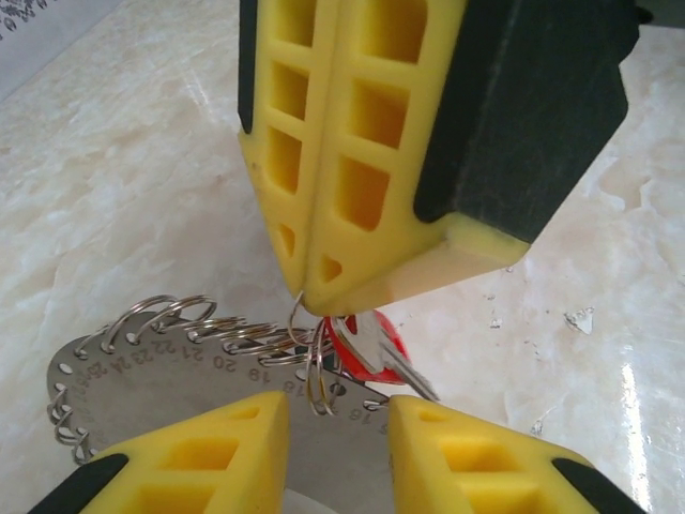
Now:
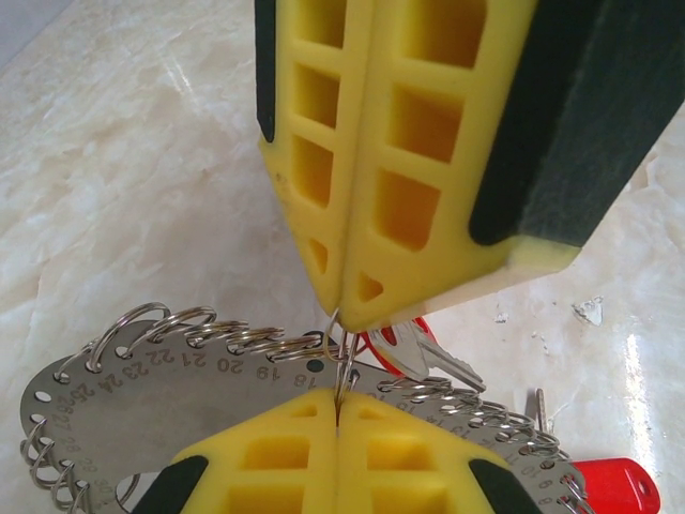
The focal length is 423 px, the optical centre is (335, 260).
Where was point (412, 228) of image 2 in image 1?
moved
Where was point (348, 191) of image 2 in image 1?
moved
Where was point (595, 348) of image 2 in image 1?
[585, 355]
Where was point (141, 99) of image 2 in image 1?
[163, 108]
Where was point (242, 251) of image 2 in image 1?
[251, 251]
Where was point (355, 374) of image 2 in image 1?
moved
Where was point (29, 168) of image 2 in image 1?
[53, 168]
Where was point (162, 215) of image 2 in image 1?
[176, 216]
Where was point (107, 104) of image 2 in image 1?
[130, 112]
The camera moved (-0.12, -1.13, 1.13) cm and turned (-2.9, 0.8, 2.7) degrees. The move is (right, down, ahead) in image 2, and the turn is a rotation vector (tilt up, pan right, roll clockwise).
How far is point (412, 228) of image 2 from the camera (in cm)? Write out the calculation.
Match in image 1: it moved, so can't triangulate
Estimated depth ≈ 6.2 cm
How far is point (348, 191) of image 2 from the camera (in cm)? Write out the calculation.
Match in image 1: it moved, so can't triangulate
Estimated depth ≈ 6.4 cm
